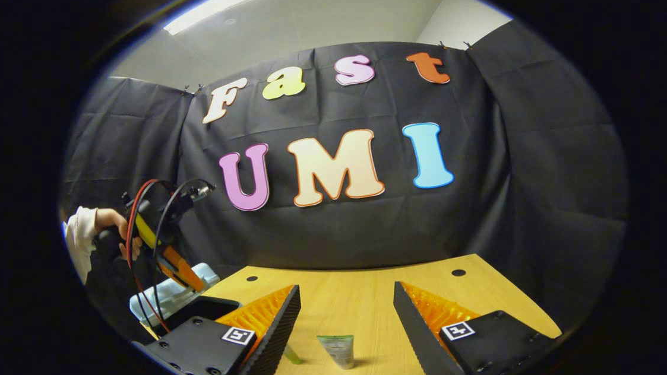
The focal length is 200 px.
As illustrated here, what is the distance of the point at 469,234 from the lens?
64.2 cm

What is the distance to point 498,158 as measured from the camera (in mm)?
609

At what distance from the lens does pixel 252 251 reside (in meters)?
0.822

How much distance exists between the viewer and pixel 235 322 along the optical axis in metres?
0.072

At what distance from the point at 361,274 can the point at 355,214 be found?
277mm

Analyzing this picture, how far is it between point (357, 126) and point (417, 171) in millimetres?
322

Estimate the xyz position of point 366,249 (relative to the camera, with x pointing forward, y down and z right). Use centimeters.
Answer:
(72.5, 28.3, 13.1)

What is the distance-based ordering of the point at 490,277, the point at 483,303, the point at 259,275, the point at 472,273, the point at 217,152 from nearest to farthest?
the point at 483,303 < the point at 490,277 < the point at 472,273 < the point at 259,275 < the point at 217,152

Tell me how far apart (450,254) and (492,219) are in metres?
0.270

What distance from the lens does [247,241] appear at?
822mm

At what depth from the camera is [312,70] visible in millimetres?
831

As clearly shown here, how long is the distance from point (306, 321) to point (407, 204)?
0.590 meters

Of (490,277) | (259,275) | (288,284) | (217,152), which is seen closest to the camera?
(490,277)

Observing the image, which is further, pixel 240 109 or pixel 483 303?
pixel 240 109

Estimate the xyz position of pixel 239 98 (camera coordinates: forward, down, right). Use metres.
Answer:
(0.889, -0.595, -0.549)

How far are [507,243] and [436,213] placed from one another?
0.461 meters

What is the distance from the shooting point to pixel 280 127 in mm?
823

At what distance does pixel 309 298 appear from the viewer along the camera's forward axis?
1.767ft

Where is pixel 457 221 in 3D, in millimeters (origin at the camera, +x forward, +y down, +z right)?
(654, 150, 507)

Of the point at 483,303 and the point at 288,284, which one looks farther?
the point at 288,284

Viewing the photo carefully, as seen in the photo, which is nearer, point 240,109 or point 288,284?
point 288,284

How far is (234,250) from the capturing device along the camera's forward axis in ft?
2.759

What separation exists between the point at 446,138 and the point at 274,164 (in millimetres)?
750
